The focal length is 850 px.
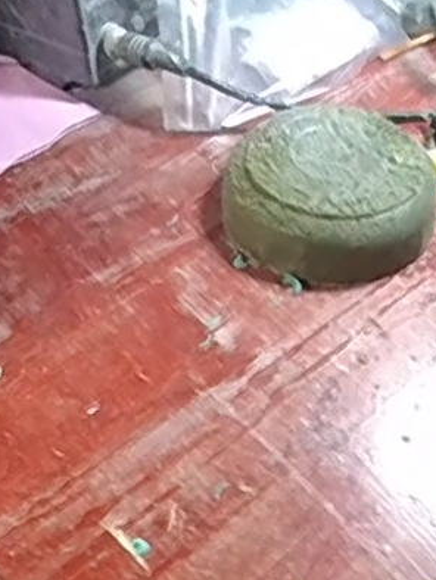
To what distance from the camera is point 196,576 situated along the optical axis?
306 millimetres

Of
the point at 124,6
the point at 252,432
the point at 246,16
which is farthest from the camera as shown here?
the point at 246,16

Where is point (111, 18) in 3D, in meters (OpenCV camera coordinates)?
(-0.059, -0.151, 0.498)

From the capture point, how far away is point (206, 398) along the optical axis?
0.363m

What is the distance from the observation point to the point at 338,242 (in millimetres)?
396

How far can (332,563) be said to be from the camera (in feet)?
1.010

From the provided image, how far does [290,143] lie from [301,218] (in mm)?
49

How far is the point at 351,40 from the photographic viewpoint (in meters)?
0.544

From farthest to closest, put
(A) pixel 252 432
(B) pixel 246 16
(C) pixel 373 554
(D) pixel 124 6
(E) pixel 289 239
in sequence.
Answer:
(B) pixel 246 16 → (D) pixel 124 6 → (E) pixel 289 239 → (A) pixel 252 432 → (C) pixel 373 554

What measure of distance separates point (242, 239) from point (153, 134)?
0.103 m

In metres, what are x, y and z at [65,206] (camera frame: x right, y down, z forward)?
(-0.078, -0.042, 0.451)

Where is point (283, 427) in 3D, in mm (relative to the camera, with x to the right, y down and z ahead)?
(27, 57, 351)

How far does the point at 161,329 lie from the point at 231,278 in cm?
4.7

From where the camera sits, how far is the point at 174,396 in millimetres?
363

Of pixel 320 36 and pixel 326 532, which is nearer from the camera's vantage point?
pixel 326 532

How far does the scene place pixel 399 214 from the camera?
0.400 meters

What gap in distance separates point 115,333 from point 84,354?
0.017m

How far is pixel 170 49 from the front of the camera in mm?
487

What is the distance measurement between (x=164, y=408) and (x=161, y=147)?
0.591ft

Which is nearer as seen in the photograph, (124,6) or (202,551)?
(202,551)

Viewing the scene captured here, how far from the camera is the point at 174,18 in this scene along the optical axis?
1.613 feet

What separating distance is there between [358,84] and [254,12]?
8.7 cm

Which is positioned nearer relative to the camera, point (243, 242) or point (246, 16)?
point (243, 242)
